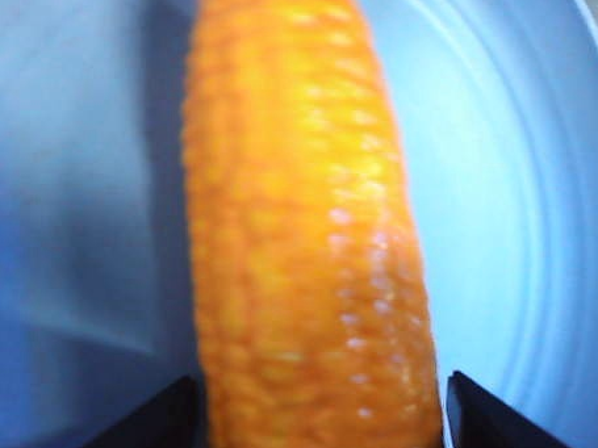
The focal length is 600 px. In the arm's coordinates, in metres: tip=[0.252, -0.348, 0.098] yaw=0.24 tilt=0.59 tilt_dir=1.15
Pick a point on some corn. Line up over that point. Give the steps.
Corn: at (312, 302)
Where the gripper would land: (328, 391)
Offset right in the image ≈ -0.012 m
Offset up in the image ≈ 0.018 m
Image right, in the arm's axes = (cos(yaw), sin(yaw)) = (cos(0.24), sin(0.24)) = (0.971, 0.238)
Image up, in the arm's axes = (-sin(yaw), cos(yaw)) = (-0.238, 0.971)
Move = offset right × image right + offset up × image up = -0.012 × (0.971, 0.238) + 0.018 × (-0.238, 0.971) = (-0.016, 0.015) m
Target = tip + move = (0.252, -0.348) + (-0.016, 0.015) = (0.236, -0.333) m
Length of the move = √((-0.016)² + 0.015²) = 0.022 m
Lined up before the move (within 0.02 m)? 0.022 ≥ 0.02, so no
